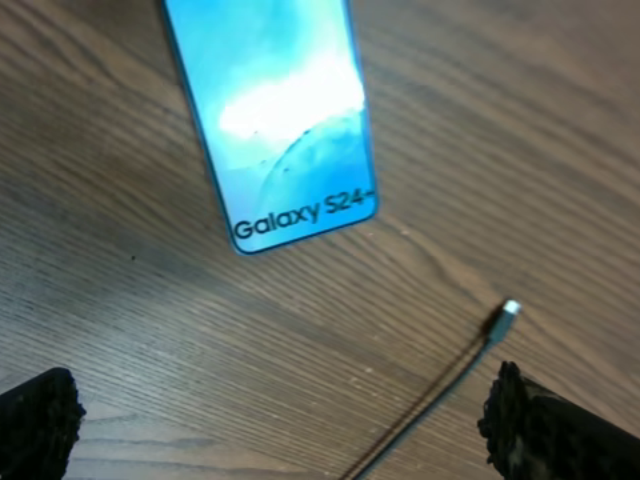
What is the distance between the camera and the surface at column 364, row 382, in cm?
27
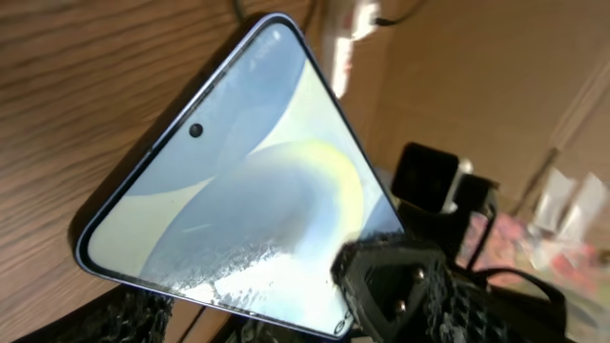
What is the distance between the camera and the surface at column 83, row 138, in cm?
19
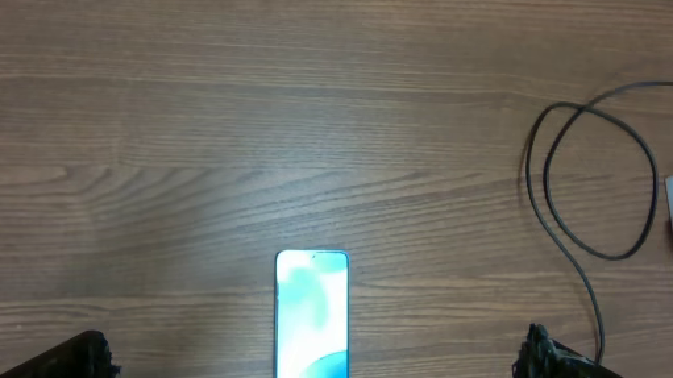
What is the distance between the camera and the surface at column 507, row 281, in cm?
50
